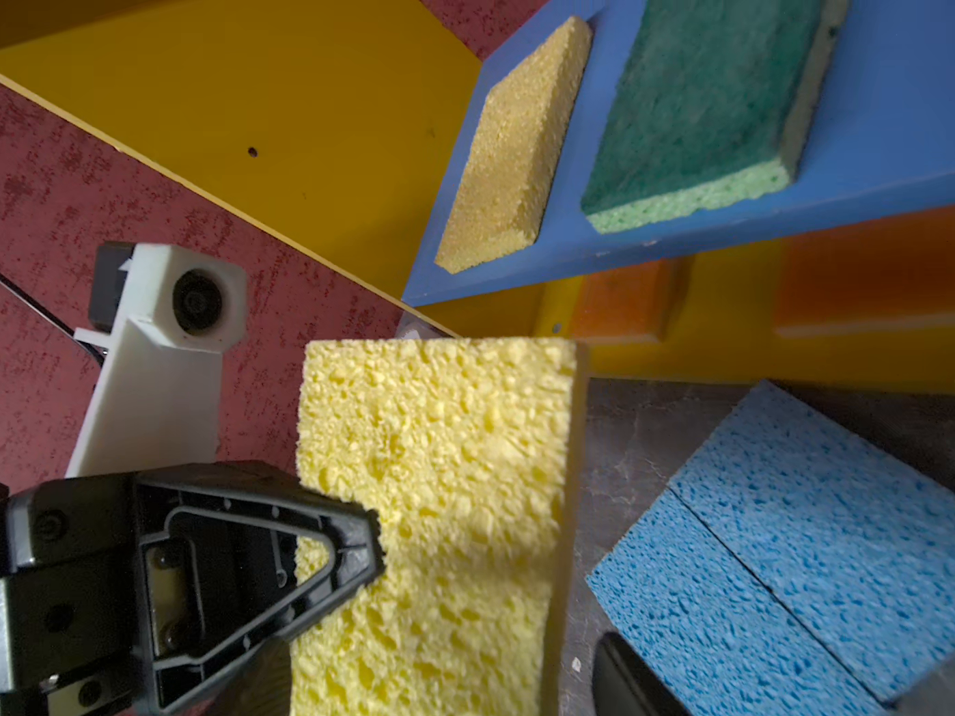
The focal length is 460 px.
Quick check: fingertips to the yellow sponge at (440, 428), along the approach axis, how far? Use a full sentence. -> Only counting the approach direction, the yellow sponge at (440, 428) is forward of the fingertip plane by 1.5 inches.
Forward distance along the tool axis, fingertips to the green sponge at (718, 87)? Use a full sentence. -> Only counting the approach direction, the green sponge at (718, 87) is forward of the fingertip plane by 4.3 inches.
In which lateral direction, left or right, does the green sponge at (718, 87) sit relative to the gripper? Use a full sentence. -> For alignment with the green sponge at (718, 87), the direction of travel is right.
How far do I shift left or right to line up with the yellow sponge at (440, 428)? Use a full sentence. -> Compared with the fingertips, the yellow sponge at (440, 428) sits off to the side by 0.1 inches to the right.
